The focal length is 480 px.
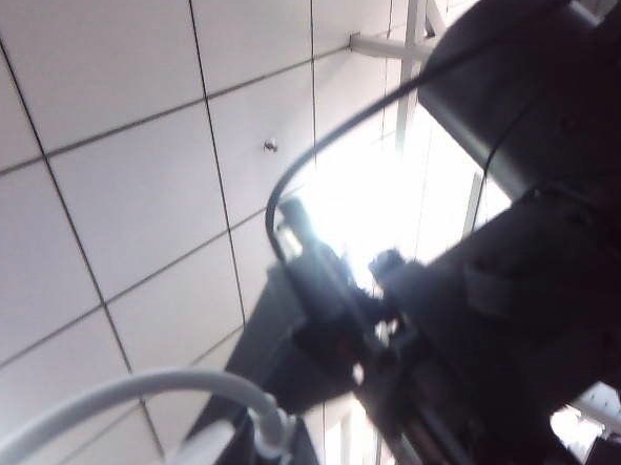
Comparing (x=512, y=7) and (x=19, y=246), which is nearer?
(x=512, y=7)

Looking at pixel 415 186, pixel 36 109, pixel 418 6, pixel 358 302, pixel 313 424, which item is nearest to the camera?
pixel 358 302

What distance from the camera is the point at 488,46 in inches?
6.55

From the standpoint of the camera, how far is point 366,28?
2088mm

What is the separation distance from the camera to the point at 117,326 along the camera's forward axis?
5.693ft

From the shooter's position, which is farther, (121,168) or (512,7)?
(121,168)

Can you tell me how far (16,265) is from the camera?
1385mm

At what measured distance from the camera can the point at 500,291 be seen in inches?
4.84

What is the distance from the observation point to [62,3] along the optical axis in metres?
1.207

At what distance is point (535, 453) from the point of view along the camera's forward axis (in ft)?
0.377

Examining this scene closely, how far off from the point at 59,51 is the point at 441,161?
231.6 cm

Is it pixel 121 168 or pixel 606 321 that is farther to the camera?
pixel 121 168

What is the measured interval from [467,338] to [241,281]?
2.059m

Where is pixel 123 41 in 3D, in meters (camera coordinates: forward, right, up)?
(1.356, -0.524, 0.537)

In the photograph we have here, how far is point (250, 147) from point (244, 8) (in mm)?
492

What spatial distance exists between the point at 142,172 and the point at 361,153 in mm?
1233

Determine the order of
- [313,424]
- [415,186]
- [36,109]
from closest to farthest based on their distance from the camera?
[36,109] < [415,186] < [313,424]

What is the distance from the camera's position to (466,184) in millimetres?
3427

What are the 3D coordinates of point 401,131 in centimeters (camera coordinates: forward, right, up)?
(215.4, 41.4, 45.7)

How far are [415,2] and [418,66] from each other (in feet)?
0.811

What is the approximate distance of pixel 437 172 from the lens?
304.4 centimetres

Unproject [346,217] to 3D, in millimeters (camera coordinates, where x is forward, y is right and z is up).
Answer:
(2600, 196, 81)

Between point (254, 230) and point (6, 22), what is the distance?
3.802 ft
